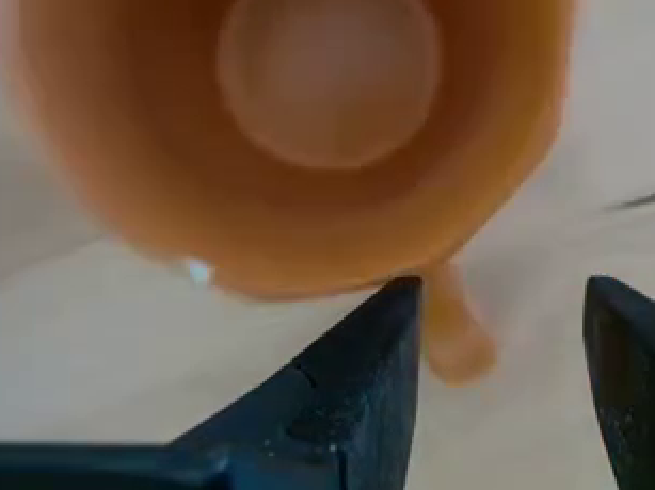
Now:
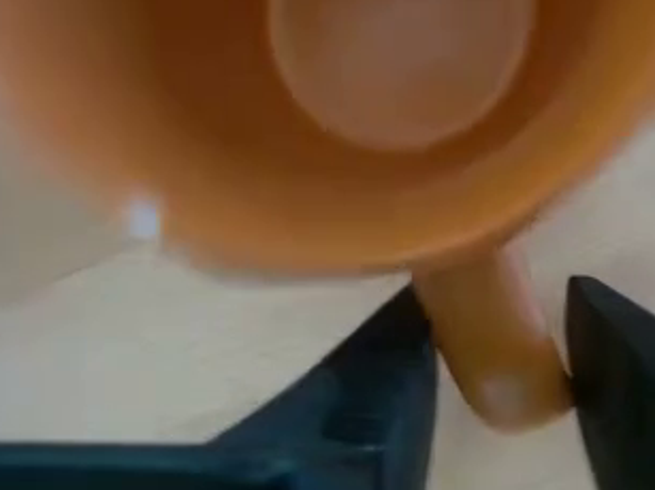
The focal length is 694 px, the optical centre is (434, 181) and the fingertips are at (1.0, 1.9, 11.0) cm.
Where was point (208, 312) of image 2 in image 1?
[168, 297]
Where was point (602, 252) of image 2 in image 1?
[499, 243]
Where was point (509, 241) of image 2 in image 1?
[447, 259]
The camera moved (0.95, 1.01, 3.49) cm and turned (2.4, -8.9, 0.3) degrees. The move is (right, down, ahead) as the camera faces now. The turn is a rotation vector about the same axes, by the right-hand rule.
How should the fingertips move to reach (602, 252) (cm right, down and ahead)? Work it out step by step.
Match in image 1: (499, 243)
Lens distortion: small
Corrected for the turn = (499, 243) rotated by (-2.4, 8.9, -0.3) degrees = (611, 274)
Shift in y = 274 - 252 = 22 px
Pixels from centre = 274 - 181 = 93 px
Depth = (focal length * move down - pixels from centre * move ahead) / shift = (694 * 1.01 - 93 * 3.49) / 22 = (700.94 - 324.57) / 22 = 376.37 / 22 = 17.1 cm
Right of the camera = (x - centre x) * depth / focal length = (602 - 434) * 17.1 / 694 = 4.1 cm
Down from the camera = (y - centre y) * depth / focal length = (252 - 181) * 17.1 / 694 = 1.7 cm
From the fingertips = (right, down, depth) - fingertips = (4.1, 1.7, 17.1) - (1.0, 1.9, 11.0) = (3.1, -0.2, 6.1) cm
Between the fingers? no
